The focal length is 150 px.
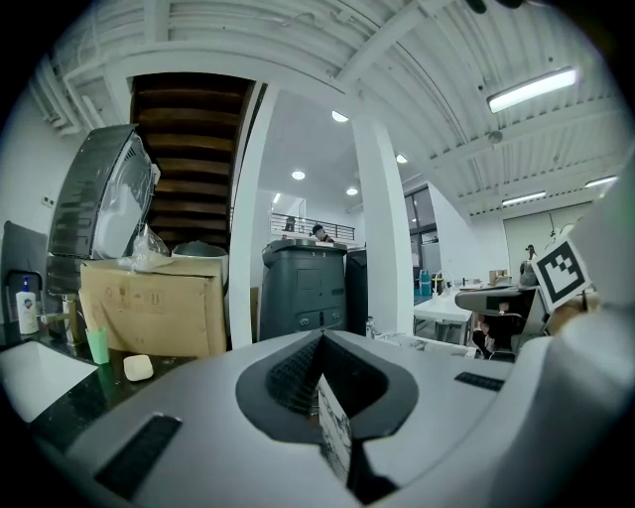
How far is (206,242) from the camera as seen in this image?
6.384ft

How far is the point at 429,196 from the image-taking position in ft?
16.779

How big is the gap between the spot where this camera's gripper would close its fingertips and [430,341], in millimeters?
723

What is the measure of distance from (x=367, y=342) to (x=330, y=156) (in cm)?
492.3

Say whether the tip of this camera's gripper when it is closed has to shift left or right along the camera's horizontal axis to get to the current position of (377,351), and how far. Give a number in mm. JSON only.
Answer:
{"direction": "right", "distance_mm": 24}

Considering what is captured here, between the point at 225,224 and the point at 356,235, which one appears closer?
the point at 225,224

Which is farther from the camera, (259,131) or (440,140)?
(440,140)

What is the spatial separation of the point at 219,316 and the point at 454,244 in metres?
6.253

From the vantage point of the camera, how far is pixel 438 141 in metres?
1.543

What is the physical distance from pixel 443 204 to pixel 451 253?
71.71 inches

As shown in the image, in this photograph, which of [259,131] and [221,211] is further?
[221,211]

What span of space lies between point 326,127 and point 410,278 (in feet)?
12.589

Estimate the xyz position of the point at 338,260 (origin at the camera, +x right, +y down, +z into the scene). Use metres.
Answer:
(0.136, 0.032, 1.066)

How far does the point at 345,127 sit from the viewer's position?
2926mm

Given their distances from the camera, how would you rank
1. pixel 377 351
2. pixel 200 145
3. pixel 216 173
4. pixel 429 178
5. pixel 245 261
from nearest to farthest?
pixel 377 351, pixel 245 261, pixel 200 145, pixel 216 173, pixel 429 178

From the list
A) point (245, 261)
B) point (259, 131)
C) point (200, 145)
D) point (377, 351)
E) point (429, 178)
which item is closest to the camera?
point (377, 351)

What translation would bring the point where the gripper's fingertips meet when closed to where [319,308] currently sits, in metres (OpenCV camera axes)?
(-0.007, 0.271, 0.795)

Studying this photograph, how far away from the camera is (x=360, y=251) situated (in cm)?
127.3

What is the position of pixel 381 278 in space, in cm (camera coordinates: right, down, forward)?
(40.3, 14.6, 93.5)

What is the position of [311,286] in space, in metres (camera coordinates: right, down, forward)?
(-0.053, 0.184, 0.896)

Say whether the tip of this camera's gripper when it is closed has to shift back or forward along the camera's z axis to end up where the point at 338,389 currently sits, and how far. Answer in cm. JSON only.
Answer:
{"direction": "back", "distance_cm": 2.7}

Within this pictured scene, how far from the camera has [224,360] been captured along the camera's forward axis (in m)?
0.061

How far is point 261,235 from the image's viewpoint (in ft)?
6.019

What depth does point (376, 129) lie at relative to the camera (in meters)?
1.003

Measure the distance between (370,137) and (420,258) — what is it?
5776 mm

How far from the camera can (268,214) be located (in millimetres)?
1923

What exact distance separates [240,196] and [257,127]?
1.720 feet
